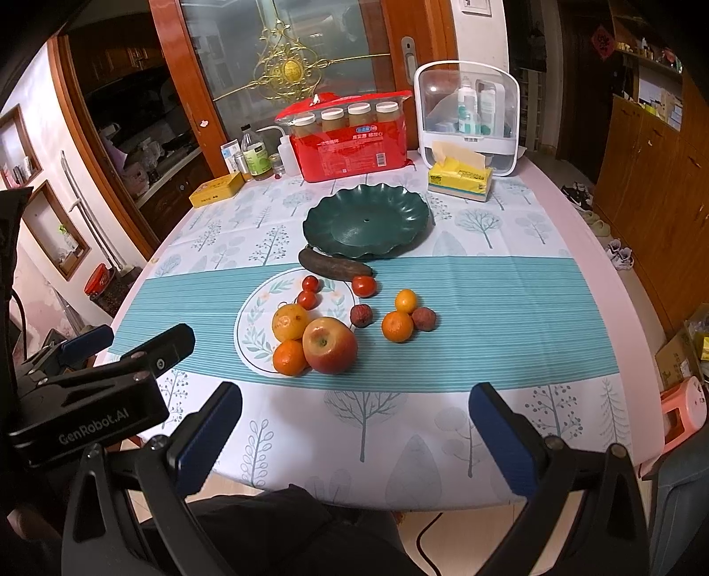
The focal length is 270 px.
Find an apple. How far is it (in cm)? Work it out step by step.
Location: (328, 340)
Edge pixels: (325, 317), (335, 373)
Size in the image = sqrt((335 - 325)**2 + (373 - 317)**2) = 57 px
True size ~ 6.7 cm
Distance from the camera = focal length * true size / size in the image = 270 * 6.7 / 57 = 31.7 cm
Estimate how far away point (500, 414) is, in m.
0.09
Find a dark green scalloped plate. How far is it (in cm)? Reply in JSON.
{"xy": [363, 220], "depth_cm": 51.8}
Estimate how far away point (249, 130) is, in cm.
66.5
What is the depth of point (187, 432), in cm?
7.6
